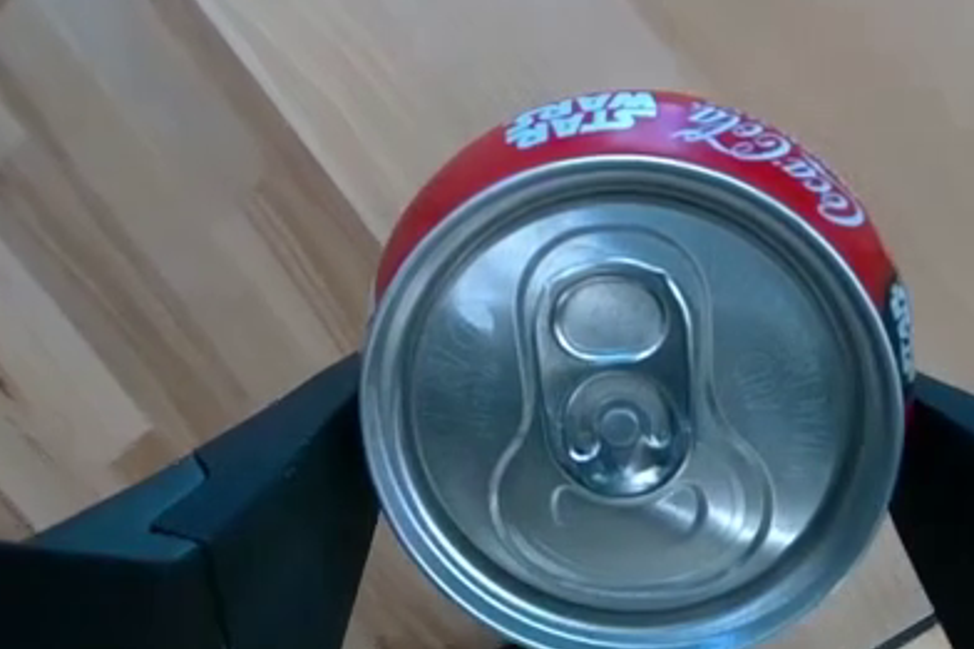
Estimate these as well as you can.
How far should you strafe to line up with the red cola can at (629, 394) (centimetres)? Number only. Positive means right.
Answer: -0.5
